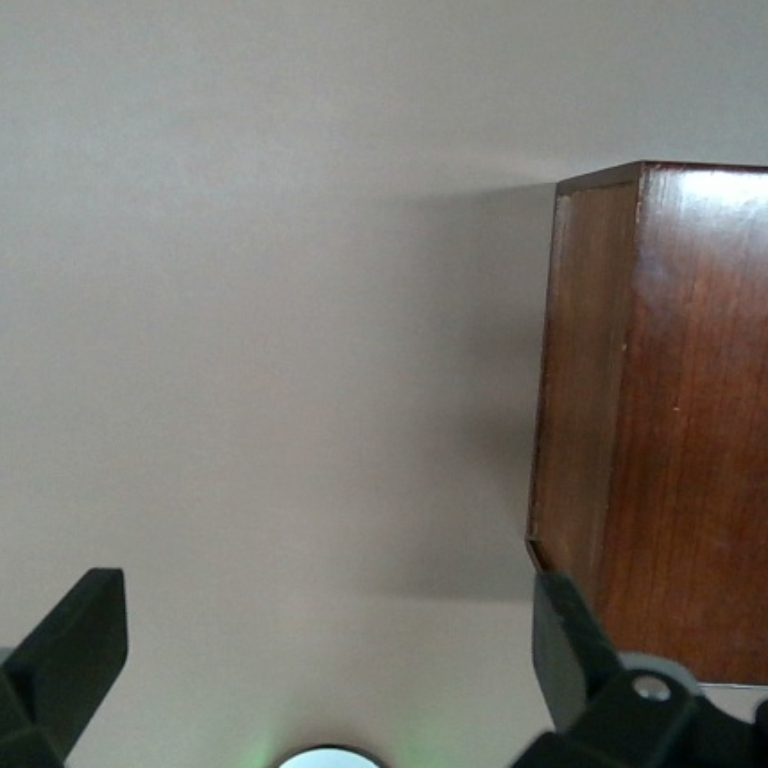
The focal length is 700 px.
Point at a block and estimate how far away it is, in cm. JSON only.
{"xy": [734, 489], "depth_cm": 44.5}
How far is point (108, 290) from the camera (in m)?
0.643
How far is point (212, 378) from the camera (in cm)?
65.5
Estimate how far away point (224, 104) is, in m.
0.614
